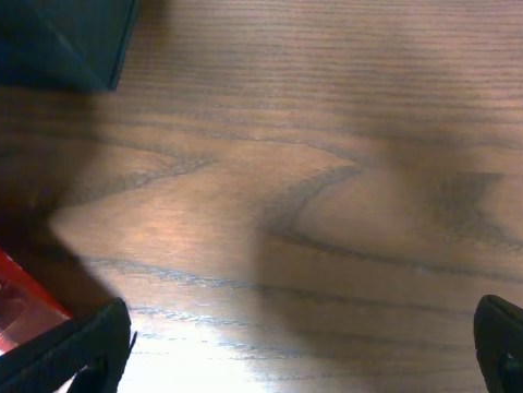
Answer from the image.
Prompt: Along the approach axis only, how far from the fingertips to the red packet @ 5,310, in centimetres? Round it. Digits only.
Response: 3

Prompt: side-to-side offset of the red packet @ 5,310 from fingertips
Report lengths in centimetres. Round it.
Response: left 11

